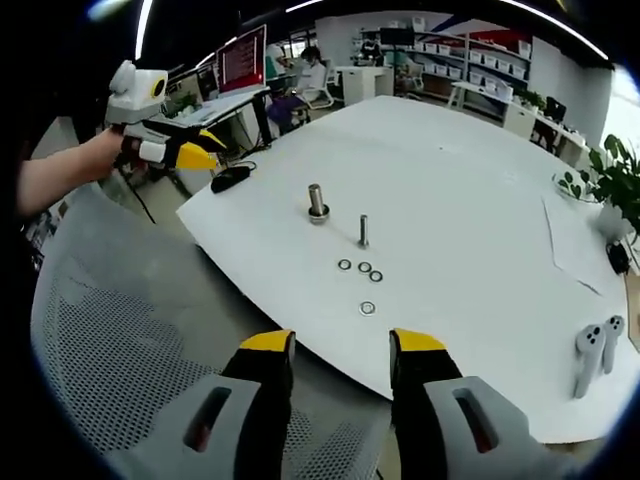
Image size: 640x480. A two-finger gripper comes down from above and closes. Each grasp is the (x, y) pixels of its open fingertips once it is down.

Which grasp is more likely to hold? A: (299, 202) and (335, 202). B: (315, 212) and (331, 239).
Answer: A

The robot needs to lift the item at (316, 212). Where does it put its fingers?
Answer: [[302, 207], [332, 197]]

